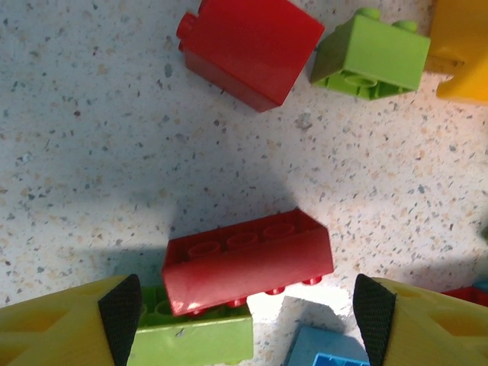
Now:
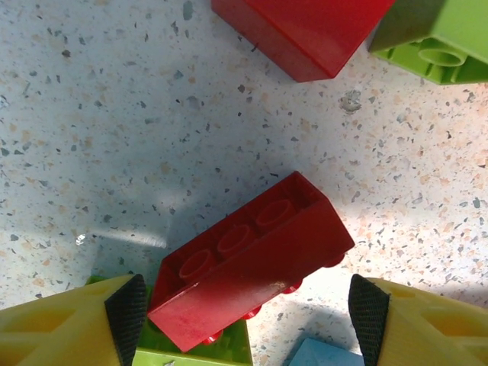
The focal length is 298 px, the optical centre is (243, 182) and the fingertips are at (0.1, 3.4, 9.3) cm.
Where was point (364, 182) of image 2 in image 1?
[327, 184]
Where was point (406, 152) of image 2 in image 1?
[355, 155]
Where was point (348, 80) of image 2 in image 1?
[299, 106]
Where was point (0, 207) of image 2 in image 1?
[28, 243]
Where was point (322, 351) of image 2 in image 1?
[320, 338]
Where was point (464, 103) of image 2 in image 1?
[392, 112]
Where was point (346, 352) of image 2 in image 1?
[341, 337]
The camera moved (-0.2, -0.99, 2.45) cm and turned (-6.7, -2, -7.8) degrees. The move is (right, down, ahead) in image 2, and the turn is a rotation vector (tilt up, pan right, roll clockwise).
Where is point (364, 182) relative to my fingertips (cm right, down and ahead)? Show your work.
Match in image 1: (327, 184)
Lens distortion: small
With the camera's turn undone = (327, 184) rotated by (6.7, 2, 7.8) degrees = (340, 161)
Parallax in x = 340 - 364 = -24 px
Pixels from centre = 340 - 243 = 97 px
Depth = (focal length * move right - pixels from centre * move ahead) / parallax = (298 * (-0.2) - 97 * 2.45) / (-24) = (-59.6 - 237.65) / (-24) = -297.25 / (-24) = 12.4 cm
Right of the camera = (x - centre x) * depth / focal length = (364 - 243) * 12.4 / 298 = 5.0 cm
Down from the camera = (y - centre y) * depth / focal length = (182 - 182) * 12.4 / 298 = 0.0 cm
From the fingertips = (right, down, depth) - fingertips = (5.0, 0.0, 12.4) - (0.1, 3.4, 9.3) = (4.9, -3.4, 3.1) cm
Would closing now pinch that exact spot? no
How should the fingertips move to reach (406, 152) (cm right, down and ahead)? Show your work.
Match in image 1: (355, 155)
Lens distortion: small
With the camera's turn undone = (355, 155) rotated by (6.7, 2, 7.8) degrees = (374, 136)
Parallax in x = 374 - 406 = -32 px
Pixels from centre = 374 - 243 = 131 px
Depth = (focal length * move right - pixels from centre * move ahead) / parallax = (298 * (-0.2) - 131 * 2.45) / (-32) = (-59.6 - 320.95) / (-32) = -380.55 / (-32) = 11.9 cm
Right of the camera = (x - centre x) * depth / focal length = (406 - 243) * 11.9 / 298 = 6.5 cm
Down from the camera = (y - centre y) * depth / focal length = (152 - 182) * 11.9 / 298 = -1.2 cm
From the fingertips = (right, down, depth) - fingertips = (6.5, -1.2, 11.9) - (0.1, 3.4, 9.3) = (6.4, -4.6, 2.6) cm
Would closing now pinch that exact spot? no
